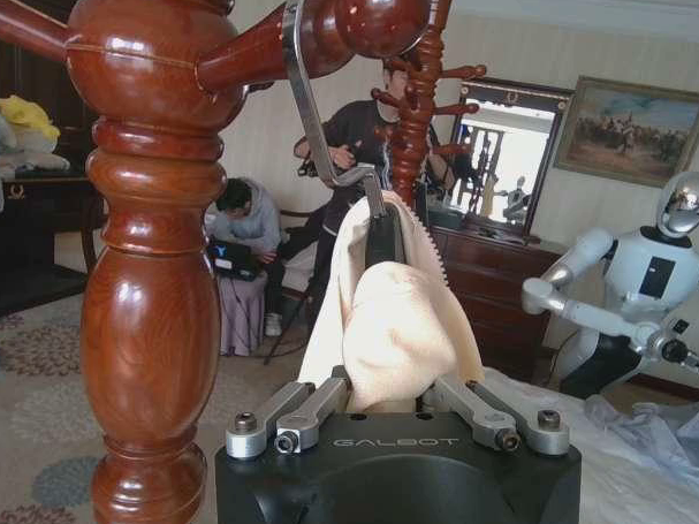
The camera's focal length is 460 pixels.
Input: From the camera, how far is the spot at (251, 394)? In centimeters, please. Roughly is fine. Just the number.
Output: 233
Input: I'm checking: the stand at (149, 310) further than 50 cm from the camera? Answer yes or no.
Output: no
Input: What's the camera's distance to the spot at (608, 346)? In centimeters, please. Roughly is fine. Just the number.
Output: 174
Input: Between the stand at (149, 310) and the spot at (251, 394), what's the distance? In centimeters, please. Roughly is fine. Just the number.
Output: 221
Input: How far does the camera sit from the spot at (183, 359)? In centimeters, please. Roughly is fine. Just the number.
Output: 27
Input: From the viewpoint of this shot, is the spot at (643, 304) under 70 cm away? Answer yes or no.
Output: no
